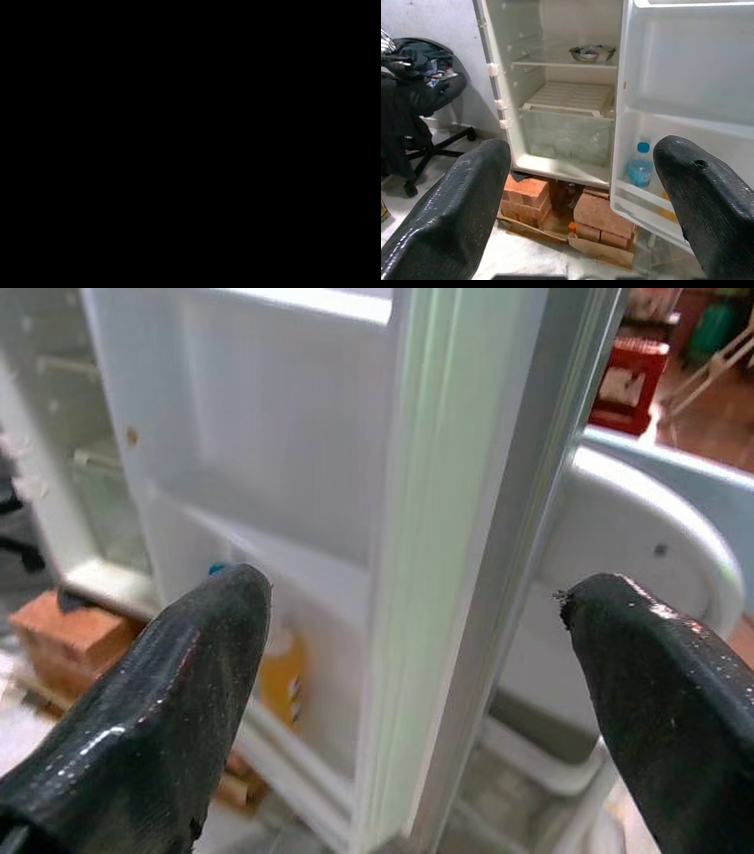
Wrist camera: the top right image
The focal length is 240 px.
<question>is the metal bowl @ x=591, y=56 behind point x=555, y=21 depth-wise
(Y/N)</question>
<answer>N</answer>
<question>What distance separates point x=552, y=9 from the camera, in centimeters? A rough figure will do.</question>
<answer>About 89 cm from the camera.</answer>
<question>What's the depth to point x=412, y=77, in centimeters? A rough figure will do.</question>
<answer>Depth: 96 cm.</answer>
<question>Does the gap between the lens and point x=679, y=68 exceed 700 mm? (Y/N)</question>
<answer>N</answer>
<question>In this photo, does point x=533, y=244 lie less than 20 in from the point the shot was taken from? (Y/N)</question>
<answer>N</answer>
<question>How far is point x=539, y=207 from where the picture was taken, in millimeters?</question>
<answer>898 mm, roughly.</answer>
